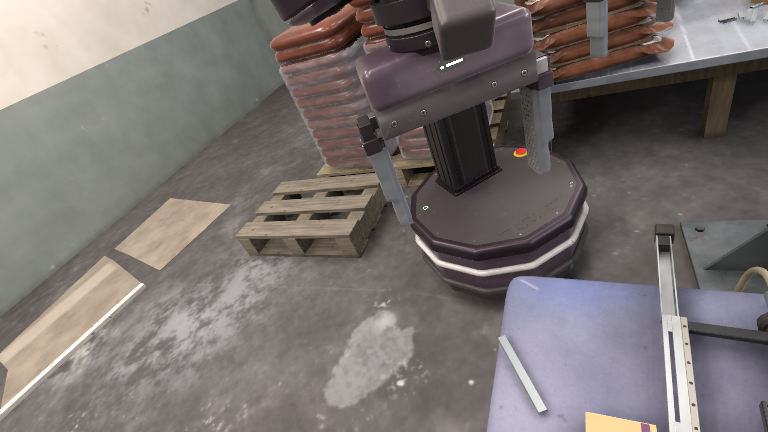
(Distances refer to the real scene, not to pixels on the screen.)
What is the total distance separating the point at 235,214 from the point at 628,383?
2100 millimetres

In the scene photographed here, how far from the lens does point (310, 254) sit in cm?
162.8

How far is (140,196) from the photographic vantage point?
9.560 feet

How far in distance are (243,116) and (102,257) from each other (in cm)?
196.6

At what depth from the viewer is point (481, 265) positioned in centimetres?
102.9

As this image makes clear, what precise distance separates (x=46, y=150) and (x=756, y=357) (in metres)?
3.289

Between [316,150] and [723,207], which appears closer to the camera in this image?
[723,207]

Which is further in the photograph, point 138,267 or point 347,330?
point 138,267

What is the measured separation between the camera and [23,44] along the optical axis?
233.0 centimetres

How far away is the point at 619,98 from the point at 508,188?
1093 mm

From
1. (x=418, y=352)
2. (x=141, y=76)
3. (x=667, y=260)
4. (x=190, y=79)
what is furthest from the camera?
(x=190, y=79)

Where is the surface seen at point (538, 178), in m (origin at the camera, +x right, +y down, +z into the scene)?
(0.456, -0.111, 1.123)

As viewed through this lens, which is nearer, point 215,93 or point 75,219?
point 75,219

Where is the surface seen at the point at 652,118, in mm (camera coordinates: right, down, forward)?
(1122, -407, 1589)

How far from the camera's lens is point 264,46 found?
412.0 centimetres

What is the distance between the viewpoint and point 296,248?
1.628 meters

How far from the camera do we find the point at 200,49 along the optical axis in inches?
134.63

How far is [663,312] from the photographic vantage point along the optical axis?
0.491m

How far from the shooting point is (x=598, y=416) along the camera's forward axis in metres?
0.414

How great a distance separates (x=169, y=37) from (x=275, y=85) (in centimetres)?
122.8

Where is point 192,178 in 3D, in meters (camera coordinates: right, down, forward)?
(-1.469, -0.288, 2.918)

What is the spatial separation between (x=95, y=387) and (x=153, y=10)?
2.902m

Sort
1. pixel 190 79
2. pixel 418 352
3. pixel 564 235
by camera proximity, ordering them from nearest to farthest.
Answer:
pixel 564 235 < pixel 418 352 < pixel 190 79
